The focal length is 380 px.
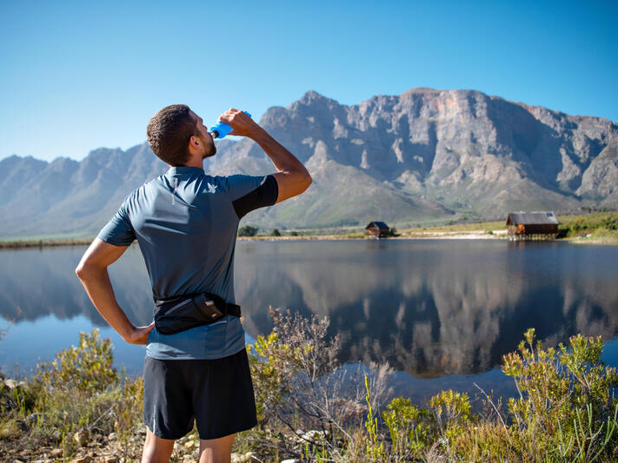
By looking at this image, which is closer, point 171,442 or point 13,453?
point 171,442

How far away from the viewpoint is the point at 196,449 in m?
3.48

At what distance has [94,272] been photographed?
1850 millimetres

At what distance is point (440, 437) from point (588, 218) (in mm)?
77688

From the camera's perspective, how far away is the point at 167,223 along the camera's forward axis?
1650mm

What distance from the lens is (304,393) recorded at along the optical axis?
4.04m

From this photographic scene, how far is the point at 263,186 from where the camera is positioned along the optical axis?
179cm

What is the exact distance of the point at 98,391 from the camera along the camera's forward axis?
5316 mm

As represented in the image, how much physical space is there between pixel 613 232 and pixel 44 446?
5282cm

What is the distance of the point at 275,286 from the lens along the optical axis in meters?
18.6

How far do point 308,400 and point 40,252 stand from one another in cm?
6325

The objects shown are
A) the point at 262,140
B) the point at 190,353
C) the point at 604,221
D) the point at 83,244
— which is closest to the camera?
the point at 190,353

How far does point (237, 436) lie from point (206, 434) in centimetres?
216

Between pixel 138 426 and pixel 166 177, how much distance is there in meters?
3.05

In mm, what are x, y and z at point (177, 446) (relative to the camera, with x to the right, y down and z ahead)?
(-1228, 2014, 3549)

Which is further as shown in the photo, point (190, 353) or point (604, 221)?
point (604, 221)

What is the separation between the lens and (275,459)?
3.22m

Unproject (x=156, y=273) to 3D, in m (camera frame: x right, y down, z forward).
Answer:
(-0.69, 0.19, 1.72)

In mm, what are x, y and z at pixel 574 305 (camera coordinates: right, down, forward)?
(8610, 2404, 12492)

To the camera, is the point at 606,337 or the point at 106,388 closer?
the point at 106,388

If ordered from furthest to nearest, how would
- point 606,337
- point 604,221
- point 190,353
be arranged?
point 604,221, point 606,337, point 190,353

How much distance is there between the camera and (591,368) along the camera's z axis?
3510mm

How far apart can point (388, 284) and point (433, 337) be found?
7.97 meters
